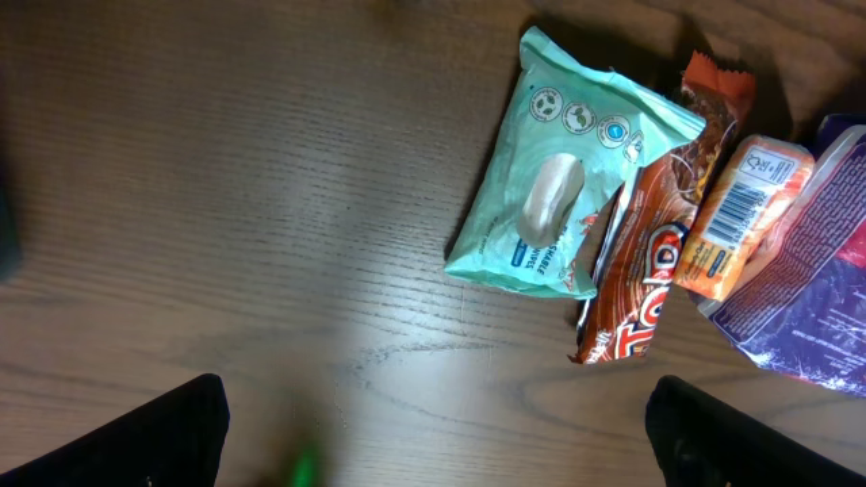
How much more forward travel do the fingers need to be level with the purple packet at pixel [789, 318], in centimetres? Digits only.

10.1

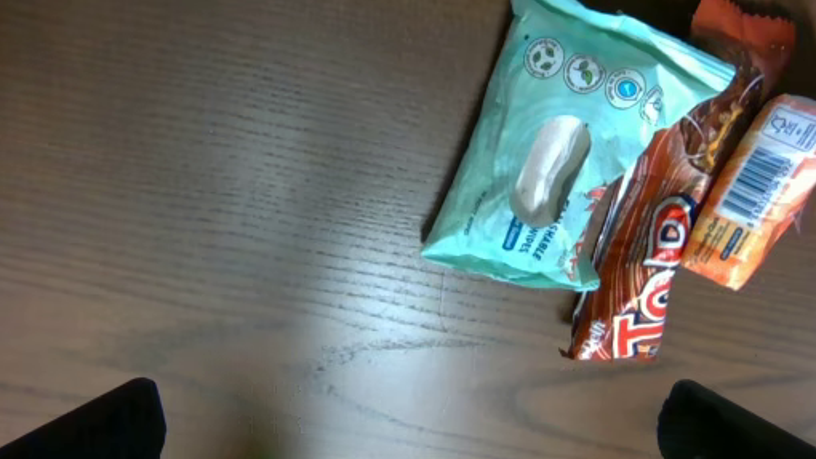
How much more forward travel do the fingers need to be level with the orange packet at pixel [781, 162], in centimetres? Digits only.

12.1

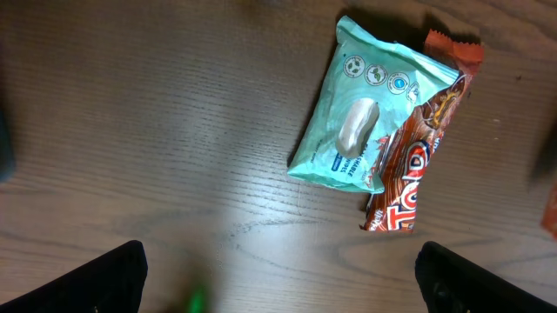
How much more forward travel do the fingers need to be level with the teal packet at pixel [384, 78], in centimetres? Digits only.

11.2

